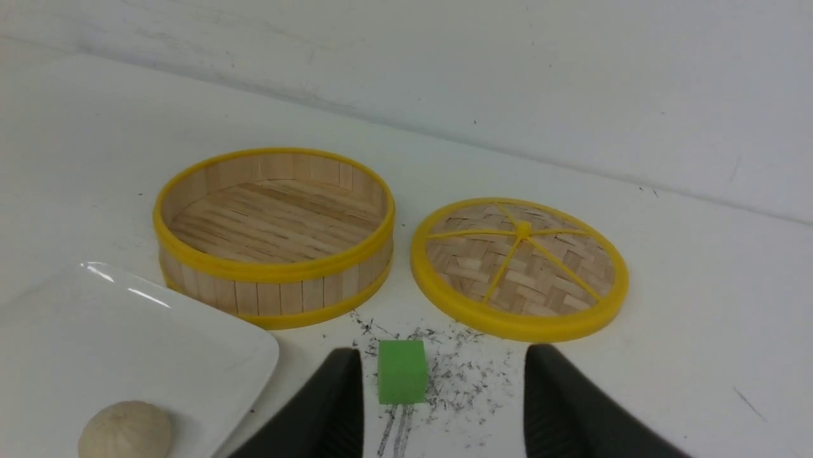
If the green cube at x=402, y=358 were used as a stand-in for the size of the basket at x=275, y=215, would that underestimate or overestimate the size of the basket at x=275, y=215?
Underestimate

If this photo were flipped horizontally, which side would the white plate at x=111, y=341 be on, right or left?
Right

Which would less easily pass through a narrow gap, the basket at x=275, y=215 or the green cube at x=402, y=358?
The basket

